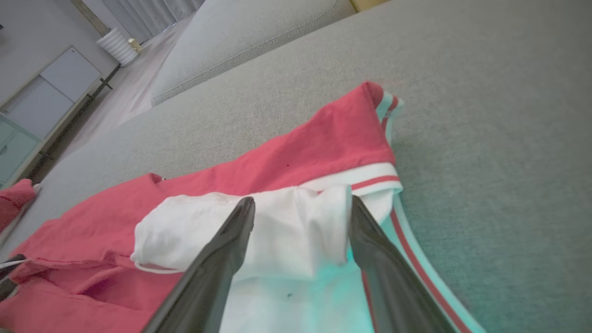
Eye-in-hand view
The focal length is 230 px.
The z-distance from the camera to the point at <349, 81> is 8 in.
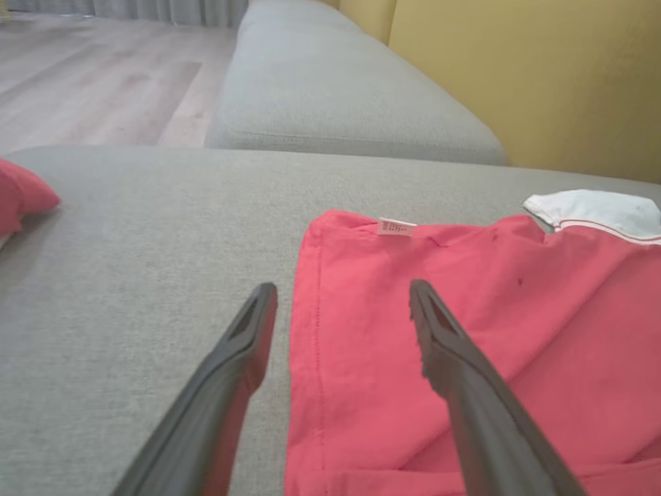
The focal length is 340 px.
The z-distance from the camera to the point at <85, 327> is 8 in.
